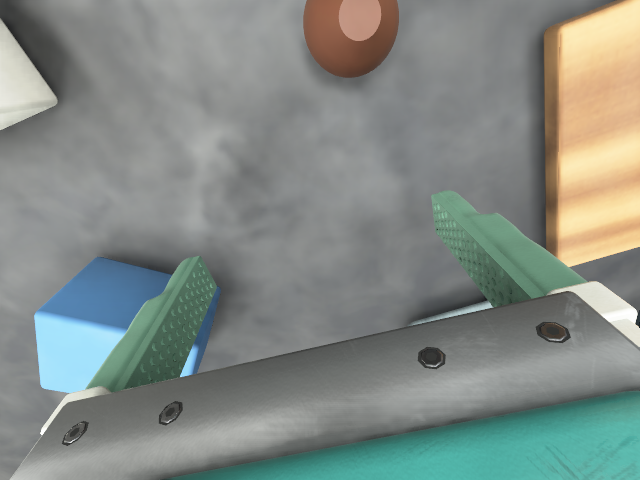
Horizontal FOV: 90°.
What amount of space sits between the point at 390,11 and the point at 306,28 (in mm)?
33

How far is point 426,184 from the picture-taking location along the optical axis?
0.187m

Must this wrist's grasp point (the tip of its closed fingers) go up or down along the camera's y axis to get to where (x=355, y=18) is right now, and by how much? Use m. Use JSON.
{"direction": "up", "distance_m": 0.075}

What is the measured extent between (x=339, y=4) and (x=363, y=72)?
0.031m

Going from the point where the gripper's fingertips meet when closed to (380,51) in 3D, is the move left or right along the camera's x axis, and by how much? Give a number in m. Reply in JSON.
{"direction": "right", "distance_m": 0.024}

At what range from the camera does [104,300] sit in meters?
0.174

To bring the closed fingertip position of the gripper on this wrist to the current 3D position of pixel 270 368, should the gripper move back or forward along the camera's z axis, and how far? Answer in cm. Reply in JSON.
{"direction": "back", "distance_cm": 8.9}

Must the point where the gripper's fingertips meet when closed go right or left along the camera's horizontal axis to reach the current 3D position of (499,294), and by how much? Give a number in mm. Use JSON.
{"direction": "right", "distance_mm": 55}

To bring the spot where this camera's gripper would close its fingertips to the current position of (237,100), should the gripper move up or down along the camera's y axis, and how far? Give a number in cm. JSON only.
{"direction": "up", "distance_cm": 7.2}

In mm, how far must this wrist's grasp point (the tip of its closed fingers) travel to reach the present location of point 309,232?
47

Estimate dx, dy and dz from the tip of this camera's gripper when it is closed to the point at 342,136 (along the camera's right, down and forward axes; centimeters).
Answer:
(1.4, -5.8, 1.9)

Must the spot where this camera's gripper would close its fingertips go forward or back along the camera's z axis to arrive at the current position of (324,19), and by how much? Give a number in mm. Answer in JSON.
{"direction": "back", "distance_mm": 43}

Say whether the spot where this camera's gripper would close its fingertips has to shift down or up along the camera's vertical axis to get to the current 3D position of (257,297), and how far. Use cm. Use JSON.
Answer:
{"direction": "down", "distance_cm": 3.9}

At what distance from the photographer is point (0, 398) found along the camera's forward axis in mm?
265

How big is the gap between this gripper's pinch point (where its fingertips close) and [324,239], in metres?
0.050

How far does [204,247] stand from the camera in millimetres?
202

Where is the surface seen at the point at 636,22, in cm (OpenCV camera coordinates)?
(13.9, -9.5, 13.9)

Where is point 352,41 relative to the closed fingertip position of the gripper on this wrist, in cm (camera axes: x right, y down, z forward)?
(1.3, -6.9, -4.4)

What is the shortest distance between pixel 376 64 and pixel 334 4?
0.101 ft

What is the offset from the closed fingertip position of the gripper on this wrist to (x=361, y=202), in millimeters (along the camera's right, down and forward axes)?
(26, -24, 38)
